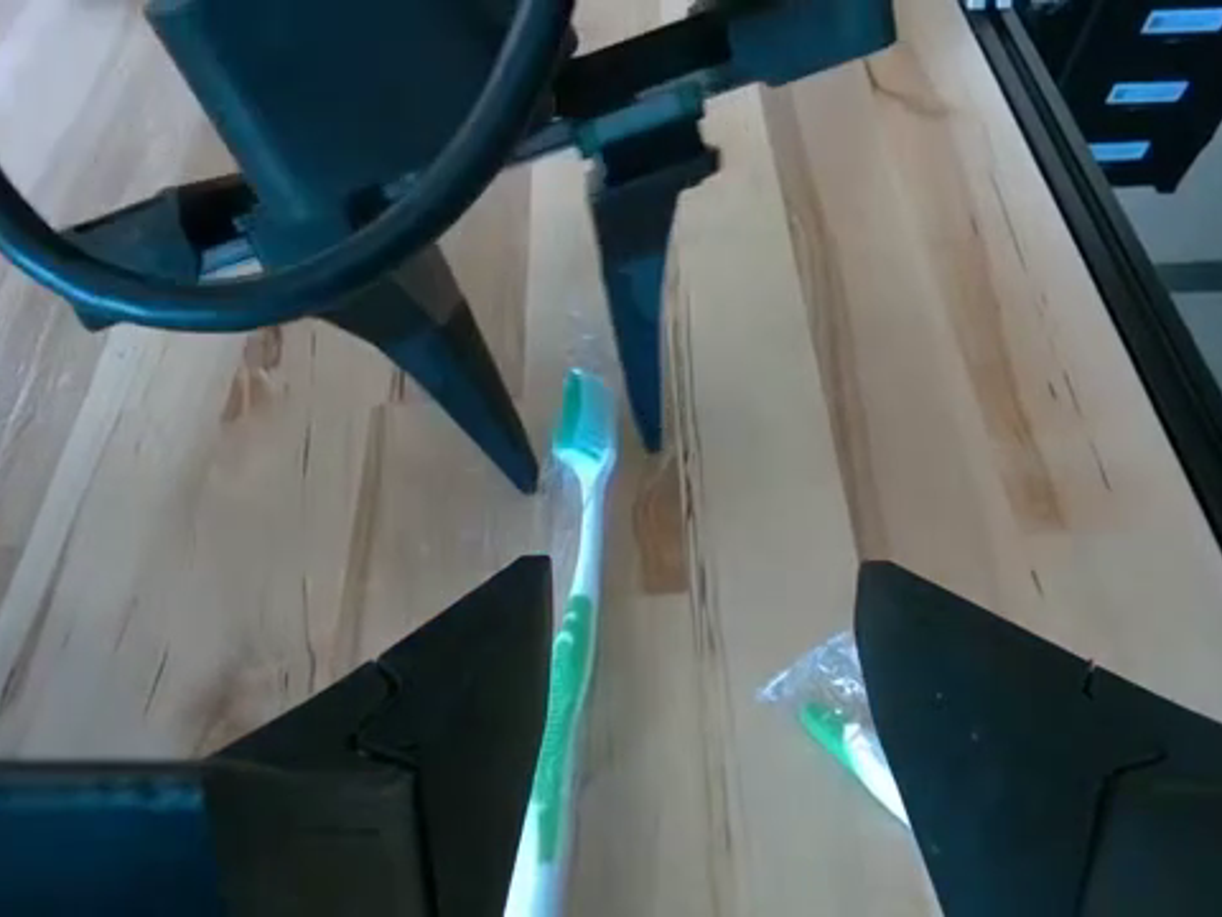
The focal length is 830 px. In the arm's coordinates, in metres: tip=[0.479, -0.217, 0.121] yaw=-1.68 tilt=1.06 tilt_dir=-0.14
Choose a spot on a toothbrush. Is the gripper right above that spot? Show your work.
Toothbrush: pixel (586, 441)
Spot straight below the gripper: (659, 825)
Offset right in the image ≈ -0.018 m
Offset up in the image ≈ 0.092 m
Image right, in the arm's axes = (cos(yaw), sin(yaw)) = (cos(-1.68), sin(-1.68)) = (-0.109, -0.994)
Image up, in the arm's axes = (-sin(yaw), cos(yaw)) = (0.994, -0.109)
Move = offset right × image right + offset up × image up = -0.018 × (-0.109, -0.994) + 0.092 × (0.994, -0.109) = (0.093, 0.008) m
New position = tip + move = (0.479, -0.217) + (0.093, 0.008) = (0.572, -0.209) m
Length of the move = √(0.093² + 0.008²) = 0.093 m
Lined up (within 0.02 m)? 0.093 ≥ 0.02, so no
